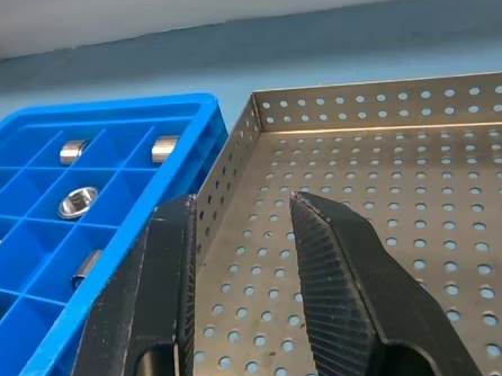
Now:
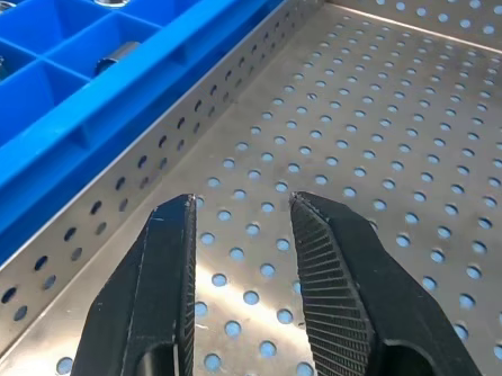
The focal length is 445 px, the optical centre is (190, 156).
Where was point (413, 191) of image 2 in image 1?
hidden
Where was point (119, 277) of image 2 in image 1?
on the gripper
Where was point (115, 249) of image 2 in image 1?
out of view
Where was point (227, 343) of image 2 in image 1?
out of view
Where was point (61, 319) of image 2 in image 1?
out of view
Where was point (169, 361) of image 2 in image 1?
on the gripper
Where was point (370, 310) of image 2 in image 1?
on the gripper
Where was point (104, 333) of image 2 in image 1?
on the gripper
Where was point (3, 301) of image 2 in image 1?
out of view
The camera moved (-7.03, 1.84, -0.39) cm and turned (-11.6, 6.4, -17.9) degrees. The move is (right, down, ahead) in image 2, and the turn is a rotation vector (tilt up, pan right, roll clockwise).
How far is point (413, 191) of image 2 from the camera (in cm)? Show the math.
Match in image 1: hidden, so can't triangulate
Depth ~ 24.1 cm
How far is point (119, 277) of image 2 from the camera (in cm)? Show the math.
Match in image 1: it moves with the camera, so can't triangulate
Depth ~ 7.0 cm
